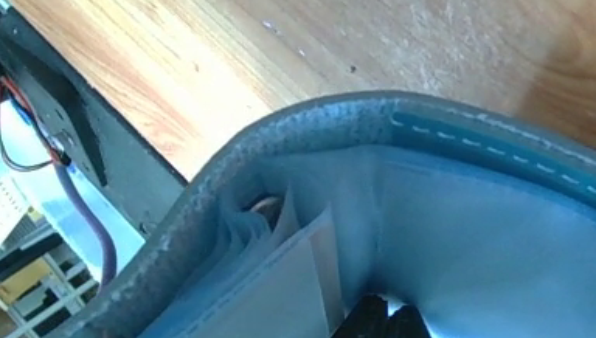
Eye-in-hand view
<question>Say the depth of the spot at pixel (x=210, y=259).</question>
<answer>86 mm</answer>
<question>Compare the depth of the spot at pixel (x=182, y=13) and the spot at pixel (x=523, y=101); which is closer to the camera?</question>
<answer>the spot at pixel (x=523, y=101)</answer>
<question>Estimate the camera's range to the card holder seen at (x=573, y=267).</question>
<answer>84 mm</answer>
